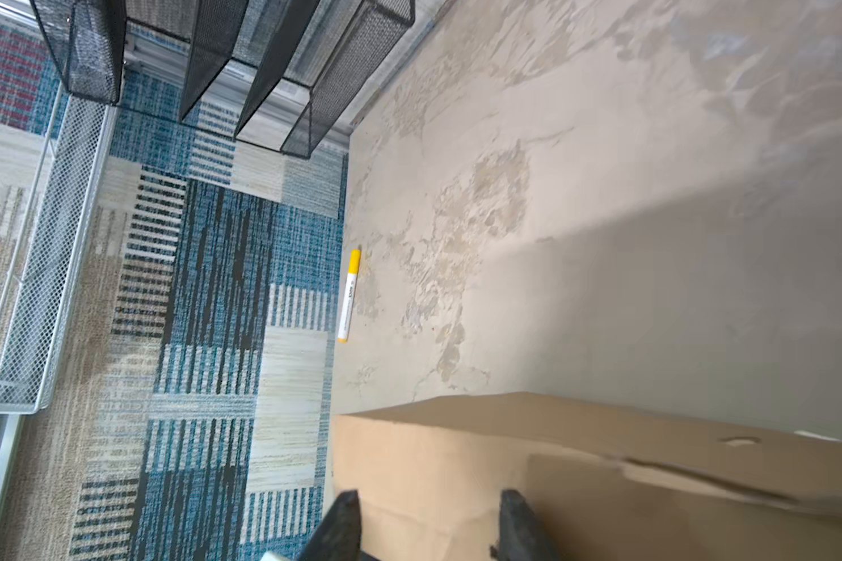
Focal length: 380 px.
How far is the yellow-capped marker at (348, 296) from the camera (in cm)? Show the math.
Real span: about 14.1 cm
Endpoints: (341, 341), (356, 249)
Span in the image = sqrt((356 - 341)^2 + (341 - 249)^2) = 93 px
Distance = focal length * real span / span in the image = 380 * 14.1 / 93 = 57.6 cm
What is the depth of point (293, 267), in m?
0.709
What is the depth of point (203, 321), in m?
0.619
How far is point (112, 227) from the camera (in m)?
0.570
